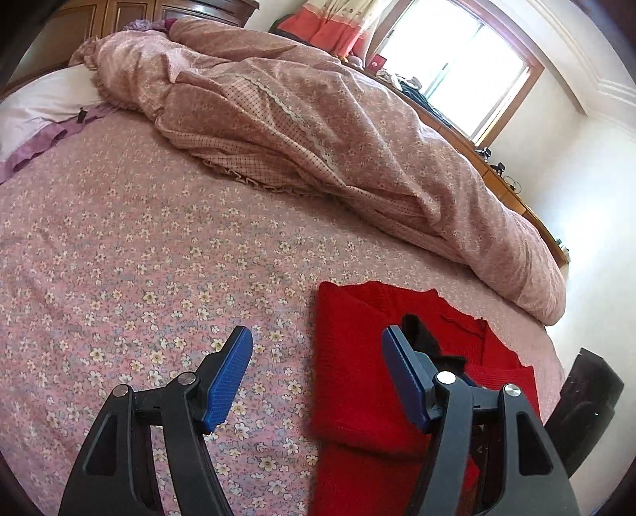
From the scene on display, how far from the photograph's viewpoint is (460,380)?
6.8 centimetres

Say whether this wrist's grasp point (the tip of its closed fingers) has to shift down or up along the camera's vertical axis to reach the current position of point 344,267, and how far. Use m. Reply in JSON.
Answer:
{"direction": "up", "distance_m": 0.033}

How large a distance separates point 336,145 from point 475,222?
276mm

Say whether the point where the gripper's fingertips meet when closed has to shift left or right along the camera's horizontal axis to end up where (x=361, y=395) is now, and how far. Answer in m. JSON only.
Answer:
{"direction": "right", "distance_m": 0.033}

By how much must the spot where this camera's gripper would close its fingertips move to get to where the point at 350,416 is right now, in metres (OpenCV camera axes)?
(0.023, 0.074, 0.022)

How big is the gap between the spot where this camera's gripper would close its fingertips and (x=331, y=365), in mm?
64

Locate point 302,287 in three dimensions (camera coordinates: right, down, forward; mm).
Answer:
(-16, 22, 243)

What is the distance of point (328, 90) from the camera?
291mm

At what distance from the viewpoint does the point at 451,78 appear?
65.38 inches

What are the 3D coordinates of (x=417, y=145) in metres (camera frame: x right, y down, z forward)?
(0.152, -0.187, 0.323)

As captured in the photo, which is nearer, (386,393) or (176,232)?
(386,393)

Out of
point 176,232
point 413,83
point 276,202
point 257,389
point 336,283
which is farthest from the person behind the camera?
point 413,83

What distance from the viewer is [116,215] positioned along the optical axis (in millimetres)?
184

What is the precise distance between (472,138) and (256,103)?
106.27 inches

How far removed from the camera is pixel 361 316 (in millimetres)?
222

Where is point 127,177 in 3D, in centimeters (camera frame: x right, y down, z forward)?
(-23.6, -10.9, 21.8)

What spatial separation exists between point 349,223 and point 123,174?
12.99 inches

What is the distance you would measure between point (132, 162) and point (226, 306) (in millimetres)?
251

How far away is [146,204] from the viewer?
0.696ft

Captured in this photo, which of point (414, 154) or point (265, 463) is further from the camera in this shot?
point (414, 154)

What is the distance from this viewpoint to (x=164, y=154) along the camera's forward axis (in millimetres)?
276

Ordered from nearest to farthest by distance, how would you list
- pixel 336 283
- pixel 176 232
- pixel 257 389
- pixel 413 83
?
pixel 257 389 < pixel 176 232 < pixel 336 283 < pixel 413 83

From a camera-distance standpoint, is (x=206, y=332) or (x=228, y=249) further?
(x=228, y=249)

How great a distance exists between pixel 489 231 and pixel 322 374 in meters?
0.395

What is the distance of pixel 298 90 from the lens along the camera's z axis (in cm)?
29.3

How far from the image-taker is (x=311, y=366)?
19.2 cm

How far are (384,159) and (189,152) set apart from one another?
0.928 feet
